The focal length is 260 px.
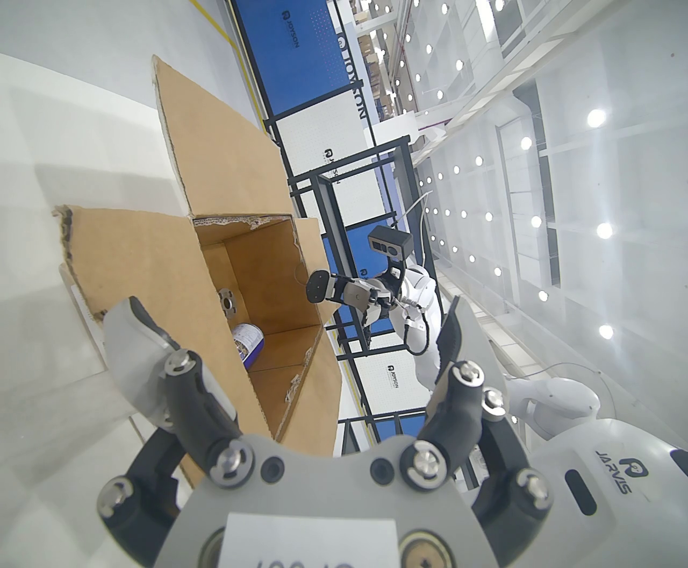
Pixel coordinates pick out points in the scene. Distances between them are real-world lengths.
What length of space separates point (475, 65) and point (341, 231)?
502.8 cm

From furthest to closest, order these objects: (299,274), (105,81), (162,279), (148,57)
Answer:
(148,57)
(105,81)
(299,274)
(162,279)

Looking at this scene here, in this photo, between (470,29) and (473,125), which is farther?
(473,125)

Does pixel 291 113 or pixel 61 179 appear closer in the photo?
pixel 61 179

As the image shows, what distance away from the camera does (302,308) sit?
1.742 ft

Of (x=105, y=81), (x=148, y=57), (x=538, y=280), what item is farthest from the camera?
(x=538, y=280)

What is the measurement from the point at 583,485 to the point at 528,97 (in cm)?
564.2

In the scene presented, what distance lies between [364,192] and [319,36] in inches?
65.82

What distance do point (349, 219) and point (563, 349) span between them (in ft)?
16.311

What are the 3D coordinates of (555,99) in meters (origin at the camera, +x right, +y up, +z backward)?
(3.319, 2.768, -3.445)

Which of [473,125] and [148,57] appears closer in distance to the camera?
[148,57]

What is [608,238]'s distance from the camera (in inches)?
135.02

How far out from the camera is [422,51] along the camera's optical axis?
4591 mm

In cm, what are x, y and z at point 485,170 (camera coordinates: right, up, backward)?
(326.3, 246.8, -521.3)

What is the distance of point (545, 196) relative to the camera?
4215 mm

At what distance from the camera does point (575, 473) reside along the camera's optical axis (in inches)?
13.77

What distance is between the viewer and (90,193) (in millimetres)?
283

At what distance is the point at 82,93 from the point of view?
0.286m

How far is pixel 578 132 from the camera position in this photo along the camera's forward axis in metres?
3.326

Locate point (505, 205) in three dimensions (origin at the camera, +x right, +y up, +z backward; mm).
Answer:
(3567, 1678, -5059)

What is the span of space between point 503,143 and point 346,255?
5.267 m

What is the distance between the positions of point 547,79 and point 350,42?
313.9 cm

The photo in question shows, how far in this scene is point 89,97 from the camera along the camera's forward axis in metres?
0.295
